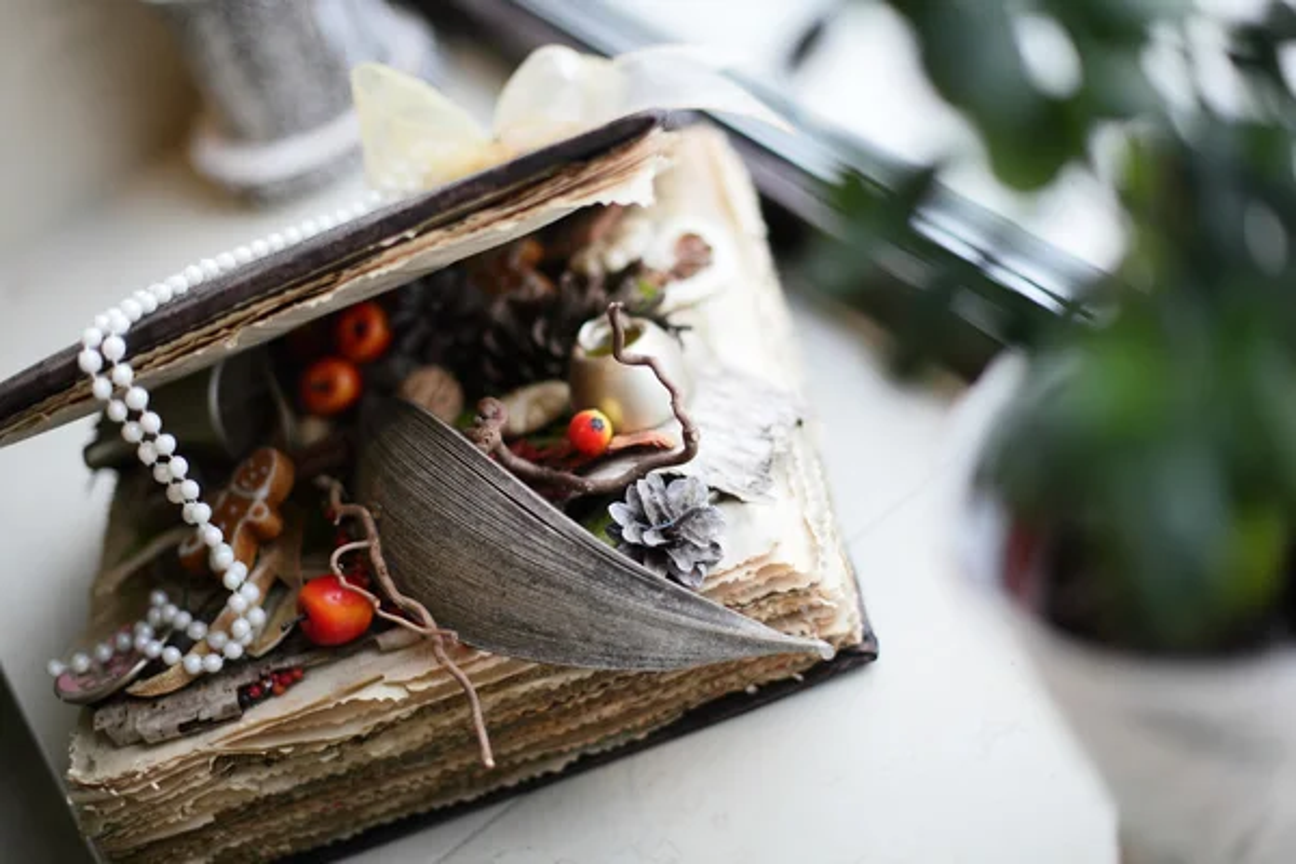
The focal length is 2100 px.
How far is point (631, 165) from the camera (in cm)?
46.6
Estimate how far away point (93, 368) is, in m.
0.458
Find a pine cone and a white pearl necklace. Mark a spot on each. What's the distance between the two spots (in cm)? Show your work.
Pine cone: at (668, 528), depth ≈ 47.4 cm
White pearl necklace: at (176, 465), depth ≈ 47.5 cm
Difference in the image plane ≈ 11.2 cm
Depth difference = 47.5 − 47.4 = 0.1 cm
Total distance = √(difference in the image plane² + depth difference²) = √(11.2² + 0.1²) = 11.2 cm
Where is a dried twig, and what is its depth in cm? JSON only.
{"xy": [402, 601], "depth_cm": 47.2}
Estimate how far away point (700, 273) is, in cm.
53.7
